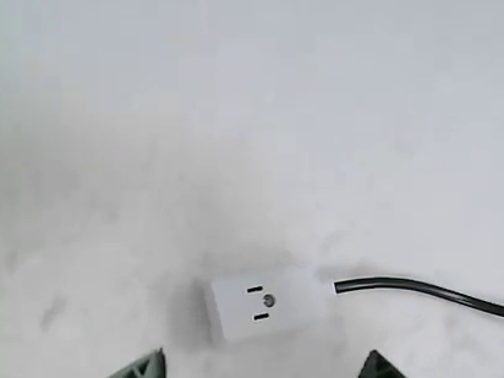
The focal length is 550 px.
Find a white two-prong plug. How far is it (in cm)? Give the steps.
Pixel: (256, 305)
Edge pixels: (264, 272), (276, 332)
Size in the image = sqrt((276 - 264)^2 + (332 - 272)^2) = 61 px
Physical size ≈ 2.8 cm
Distance from the camera = focal length * physical size / size in the image = 550 * 2.8 / 61 = 25.2 cm
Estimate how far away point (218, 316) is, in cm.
24.7
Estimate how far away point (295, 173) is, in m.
0.28
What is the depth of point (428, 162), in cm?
29.7
